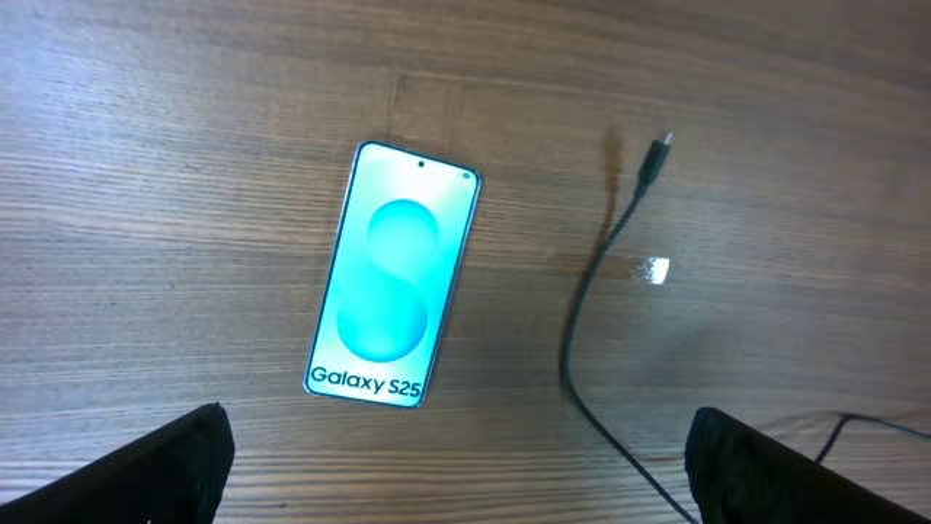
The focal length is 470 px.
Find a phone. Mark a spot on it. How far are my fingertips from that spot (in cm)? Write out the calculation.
Where the fingertips would meet: at (461, 430), depth ~ 9.5 cm
Phone: at (412, 191), depth ~ 25.9 cm
Ahead = object depth - fingertip depth = 25.9 - 9.5 = 16.4 cm
Right of the fingertips ~ -2.9 cm
Down from the fingertips ~ -7.3 cm
Total distance = sqrt(ahead**2 + right**2 + down**2) = sqrt(16.4**2 + (-2.9)**2 + (-7.3)**2) = 18.2 cm
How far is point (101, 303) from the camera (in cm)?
24.0
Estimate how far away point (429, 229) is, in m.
0.265
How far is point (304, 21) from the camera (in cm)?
23.9
